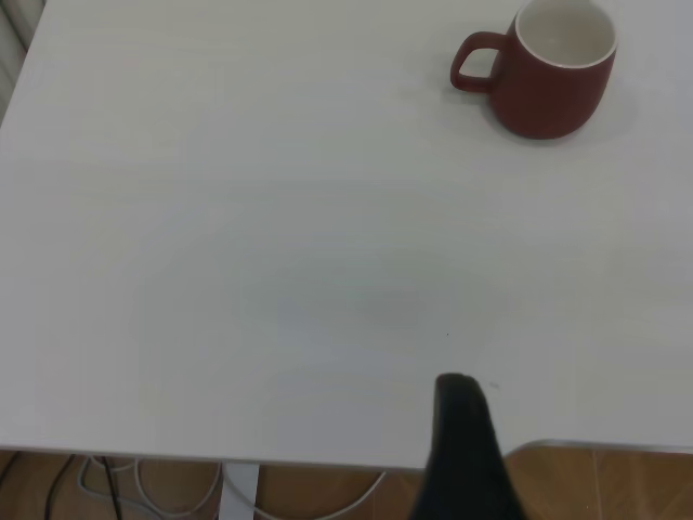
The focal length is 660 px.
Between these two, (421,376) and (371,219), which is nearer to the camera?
(421,376)

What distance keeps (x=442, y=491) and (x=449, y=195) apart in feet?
1.48

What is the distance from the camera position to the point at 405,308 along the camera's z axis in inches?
18.98

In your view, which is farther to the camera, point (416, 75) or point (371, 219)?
point (416, 75)

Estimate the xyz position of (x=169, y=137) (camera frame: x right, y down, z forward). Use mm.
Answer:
(-151, -108, 548)

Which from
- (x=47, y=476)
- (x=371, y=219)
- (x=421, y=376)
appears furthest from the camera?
(x=47, y=476)

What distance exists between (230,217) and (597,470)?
34.66 inches

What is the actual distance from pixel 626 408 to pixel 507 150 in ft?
0.73

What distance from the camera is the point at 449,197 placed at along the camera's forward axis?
1.725 ft

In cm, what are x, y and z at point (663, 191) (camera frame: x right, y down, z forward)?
(24.5, -6.1, 53.1)

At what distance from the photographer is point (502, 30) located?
60.5 centimetres

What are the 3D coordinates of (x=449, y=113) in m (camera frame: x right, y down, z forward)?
(0.081, -0.131, 0.563)

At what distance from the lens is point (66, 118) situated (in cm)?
55.4

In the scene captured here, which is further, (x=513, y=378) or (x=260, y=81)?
(x=260, y=81)

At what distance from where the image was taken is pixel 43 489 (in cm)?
115.1

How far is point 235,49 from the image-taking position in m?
0.59

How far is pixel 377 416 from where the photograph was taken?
44.8 centimetres

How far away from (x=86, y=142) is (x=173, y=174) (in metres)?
0.08

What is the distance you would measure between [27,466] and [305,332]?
925 millimetres

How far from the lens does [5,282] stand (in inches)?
19.21

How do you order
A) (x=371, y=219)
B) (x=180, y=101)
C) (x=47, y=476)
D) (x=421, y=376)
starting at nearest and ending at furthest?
(x=421, y=376) → (x=371, y=219) → (x=180, y=101) → (x=47, y=476)

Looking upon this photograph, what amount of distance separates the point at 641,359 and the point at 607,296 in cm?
5.0

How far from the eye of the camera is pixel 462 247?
0.51 metres
